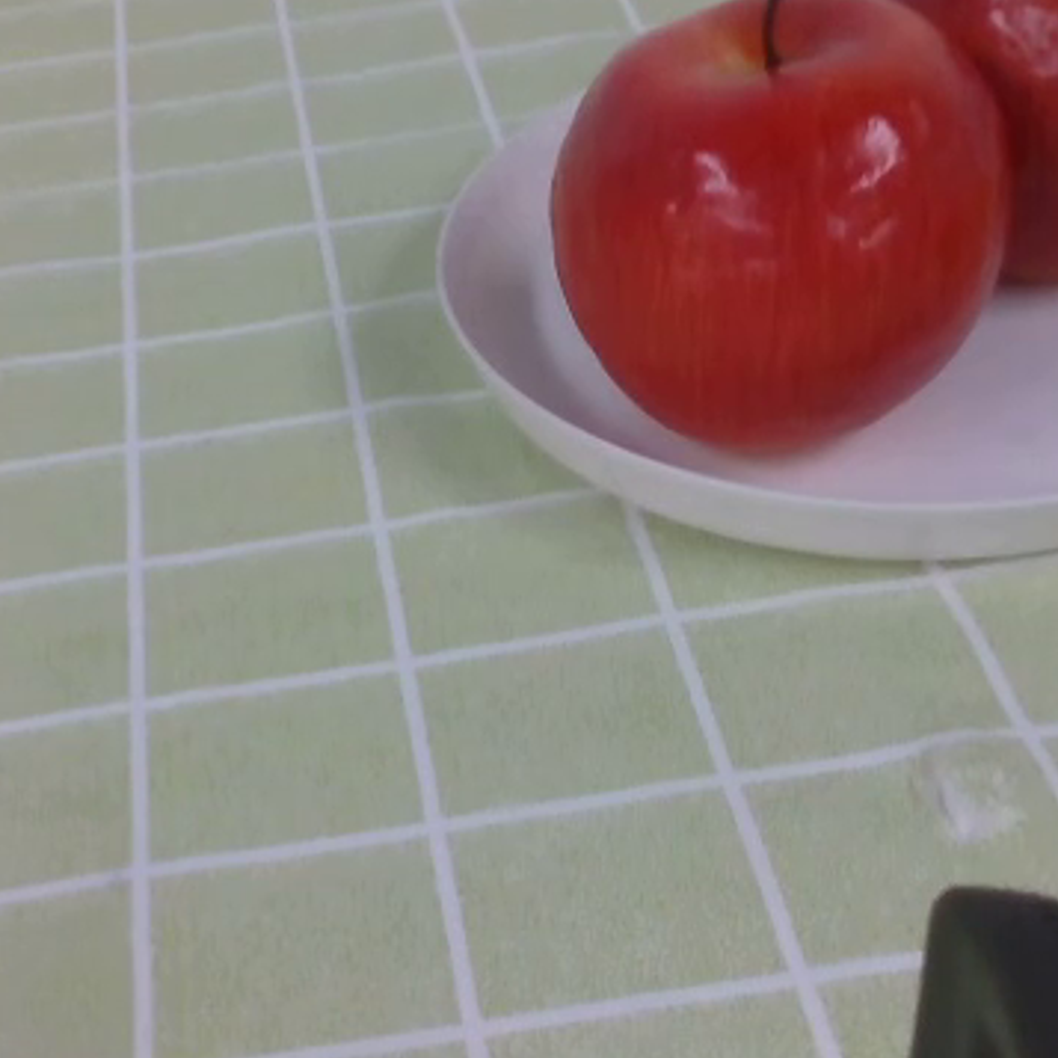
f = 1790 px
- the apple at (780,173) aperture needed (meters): 0.081
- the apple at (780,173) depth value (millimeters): 299
